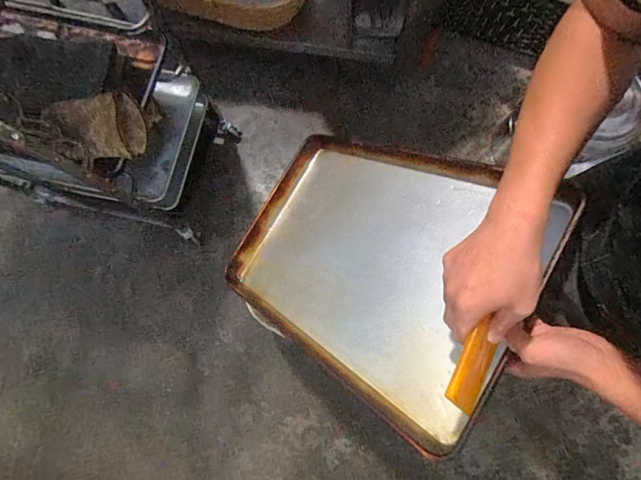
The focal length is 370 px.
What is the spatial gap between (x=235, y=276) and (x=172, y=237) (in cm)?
67.1

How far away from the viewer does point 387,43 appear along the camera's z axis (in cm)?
140.5

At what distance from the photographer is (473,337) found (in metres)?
0.40

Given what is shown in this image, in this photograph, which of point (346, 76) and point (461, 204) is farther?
point (346, 76)

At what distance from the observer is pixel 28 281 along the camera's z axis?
5.572ft

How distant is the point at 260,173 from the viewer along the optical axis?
1.54 m

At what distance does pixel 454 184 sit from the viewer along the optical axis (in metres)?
0.64

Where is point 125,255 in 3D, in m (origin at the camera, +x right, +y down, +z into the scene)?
(-0.729, 0.057, 1.426)

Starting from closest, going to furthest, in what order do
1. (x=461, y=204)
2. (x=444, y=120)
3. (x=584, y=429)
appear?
1. (x=461, y=204)
2. (x=584, y=429)
3. (x=444, y=120)

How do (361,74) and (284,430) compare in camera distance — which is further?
(361,74)

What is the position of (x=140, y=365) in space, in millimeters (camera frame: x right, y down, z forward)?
(-632, 442, 1348)

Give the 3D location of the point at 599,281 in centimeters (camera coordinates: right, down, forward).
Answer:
(36.0, 5.4, 47.0)

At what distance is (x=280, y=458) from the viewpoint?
1329mm

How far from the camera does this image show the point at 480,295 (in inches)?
14.54

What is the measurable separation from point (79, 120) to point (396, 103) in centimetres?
120.6

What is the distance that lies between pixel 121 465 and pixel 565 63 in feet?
5.10

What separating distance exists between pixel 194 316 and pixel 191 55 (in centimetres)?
99.4

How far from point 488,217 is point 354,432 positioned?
1.17 meters

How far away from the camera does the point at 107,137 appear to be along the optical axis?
2.794 ft

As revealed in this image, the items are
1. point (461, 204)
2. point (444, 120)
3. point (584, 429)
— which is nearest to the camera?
point (461, 204)

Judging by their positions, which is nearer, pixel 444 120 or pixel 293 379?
pixel 293 379

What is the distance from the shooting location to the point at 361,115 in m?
1.63

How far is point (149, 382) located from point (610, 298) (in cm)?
137.8
